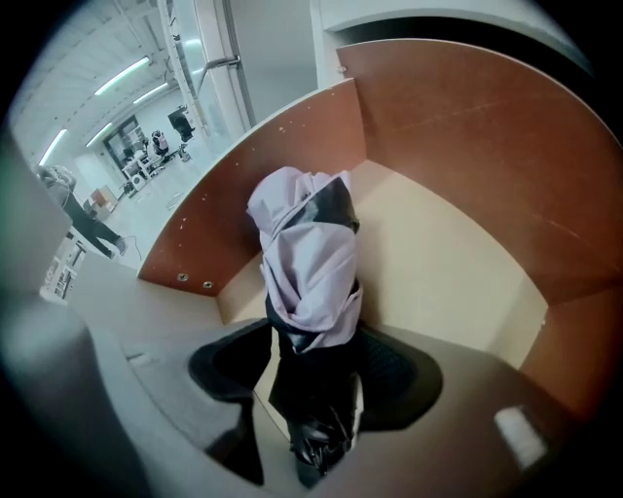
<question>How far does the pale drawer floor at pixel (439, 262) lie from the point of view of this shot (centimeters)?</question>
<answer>10.4 cm or so.</answer>
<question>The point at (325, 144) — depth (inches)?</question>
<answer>Close to 5.0 in.</answer>
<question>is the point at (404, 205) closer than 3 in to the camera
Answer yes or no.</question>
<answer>no</answer>
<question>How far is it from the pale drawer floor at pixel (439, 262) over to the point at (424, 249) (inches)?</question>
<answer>Just about 0.7 in.</answer>
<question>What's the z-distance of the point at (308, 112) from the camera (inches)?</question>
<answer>Somewhere near 3.8 in.</answer>
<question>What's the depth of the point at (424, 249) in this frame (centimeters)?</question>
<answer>The depth is 11.3 cm.</answer>
